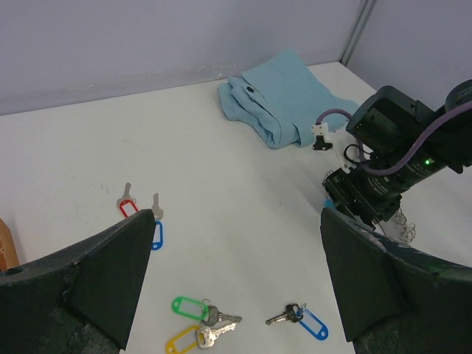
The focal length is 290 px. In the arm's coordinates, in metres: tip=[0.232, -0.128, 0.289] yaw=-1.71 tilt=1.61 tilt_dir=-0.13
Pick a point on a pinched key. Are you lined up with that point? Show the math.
Pinched key: pixel (207, 335)
Spot straight below the gripper: (207, 340)
Offset right in the picture ≈ 0.000 m
Offset up in the picture ≈ 0.006 m
Picture right, in the arm's axes = (cos(yaw), sin(yaw)) = (cos(-1.71), sin(-1.71)) = (-0.139, -0.990)
Picture up, in the arm's axes = (-sin(yaw), cos(yaw)) = (0.990, -0.139)
Move = offset right · picture right + offset up · picture up = 0.000 · (-0.139, -0.990) + 0.006 · (0.990, -0.139) = (0.006, -0.001) m
Goal = tip + move = (0.232, -0.128) + (0.006, -0.001) = (0.238, -0.129) m
Length of the move = √(0.006² + (-0.001)²) = 0.006 m
Lined up (within 0.02 m)? 0.006 < 0.02, so yes
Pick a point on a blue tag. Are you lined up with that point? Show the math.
Blue tag: pixel (317, 328)
Spot straight below the gripper: (207, 340)
Offset right in the picture ≈ 0.147 m
Offset up in the picture ≈ 0.019 m
Picture right, in the arm's axes = (cos(yaw), sin(yaw)) = (cos(-1.71), sin(-1.71)) = (-0.139, -0.990)
Picture up, in the arm's axes = (-sin(yaw), cos(yaw)) = (0.990, -0.139)
Move = offset right · picture right + offset up · picture up = 0.147 · (-0.139, -0.990) + 0.019 · (0.990, -0.139) = (-0.002, -0.148) m
Goal = tip + move = (0.232, -0.128) + (-0.002, -0.148) = (0.230, -0.276) m
Length of the move = √((-0.002)² + (-0.148)²) = 0.148 m
Lined up (within 0.02 m)? 0.148 ≥ 0.02, so no
